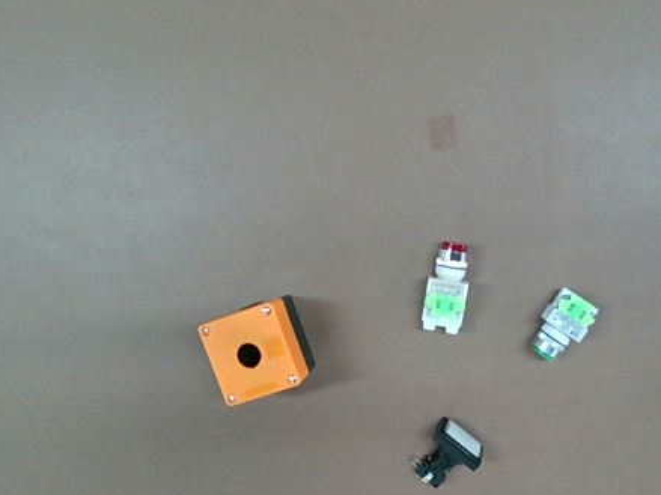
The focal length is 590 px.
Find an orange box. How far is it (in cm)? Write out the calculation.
Position in the image: (259, 352)
Opposite edges: (213, 367), (305, 334)
Apparent size = √((305 - 213)² + (367 - 334)²) = 98 px
Actual size ≈ 8.6 cm
Depth = focal length · actual size / apparent size = 590 · 8.6 / 98 = 51.8 cm
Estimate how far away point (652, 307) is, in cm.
54.1
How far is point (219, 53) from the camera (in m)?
0.533
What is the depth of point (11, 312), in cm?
57.9
